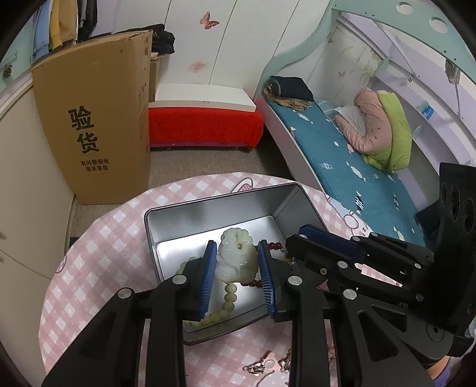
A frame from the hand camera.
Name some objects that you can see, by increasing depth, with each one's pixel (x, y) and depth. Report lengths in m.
1. gray metal tray: [176, 234], 0.168 m
2. bed: [379, 198], 0.904 m
3. white board: [167, 95], 0.937 m
4. red cloth: [169, 126], 1.000 m
5. folded black clothing: [295, 88], 1.097 m

